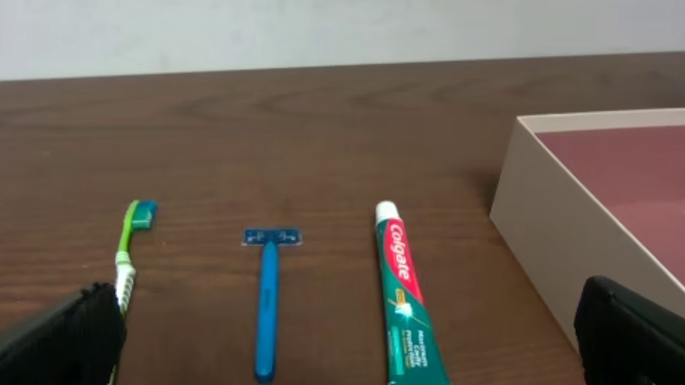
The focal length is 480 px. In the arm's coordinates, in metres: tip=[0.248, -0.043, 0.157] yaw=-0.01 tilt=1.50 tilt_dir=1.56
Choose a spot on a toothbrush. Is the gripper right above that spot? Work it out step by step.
Toothbrush: at (142, 209)
Going straight down, the gripper lands: below the picture
Offset right in the picture ≈ -0.139 m
Offset up in the picture ≈ 0.220 m
Picture right, in the arm's axes = (cos(yaw), sin(yaw)) = (cos(-0.01), sin(-0.01)) = (1.000, -0.010)
Picture up, in the arm's axes = (-sin(yaw), cos(yaw)) = (0.010, 1.000)
Move = offset right × picture right + offset up × picture up = -0.139 × (1.000, -0.010) + 0.220 × (0.010, 1.000) = (-0.137, 0.221) m
New position = tip + move = (0.248, -0.043) + (-0.137, 0.221) = (0.111, 0.178) m
Distance to move = √((-0.137)² + 0.221²) = 0.260 m
Lined up (within 0.02 m)? 0.260 ≥ 0.02, so no
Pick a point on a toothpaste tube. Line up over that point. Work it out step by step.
Toothpaste tube: at (417, 372)
Going straight down, the gripper lands: below the picture
Offset right in the picture ≈ 0.053 m
Offset up in the picture ≈ 0.093 m
Picture right, in the arm's axes = (cos(yaw), sin(yaw)) = (cos(-0.01), sin(-0.01)) = (1.000, -0.010)
Picture up, in the arm's axes = (-sin(yaw), cos(yaw)) = (0.010, 1.000)
Move = offset right × picture right + offset up × picture up = 0.053 × (1.000, -0.010) + 0.093 × (0.010, 1.000) = (0.054, 0.092) m
New position = tip + move = (0.248, -0.043) + (0.054, 0.092) = (0.302, 0.049) m
Distance to move = √(0.054² + 0.092²) = 0.107 m
Already lined up (within 0.02 m)? 0.107 ≥ 0.02, so no
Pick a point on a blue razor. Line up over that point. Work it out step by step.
Blue razor: at (261, 237)
Going straight down, the gripper lands: below the picture
Offset right in the picture ≈ -0.046 m
Offset up in the picture ≈ 0.198 m
Picture right, in the arm's axes = (cos(yaw), sin(yaw)) = (cos(-0.01), sin(-0.01)) = (1.000, -0.010)
Picture up, in the arm's axes = (-sin(yaw), cos(yaw)) = (0.010, 1.000)
Move = offset right × picture right + offset up × picture up = -0.046 × (1.000, -0.010) + 0.198 × (0.010, 1.000) = (-0.044, 0.198) m
New position = tip + move = (0.248, -0.043) + (-0.044, 0.198) = (0.204, 0.155) m
Distance to move = √((-0.044)² + 0.198²) = 0.203 m
Already lined up (within 0.02 m)? 0.203 ≥ 0.02, so no
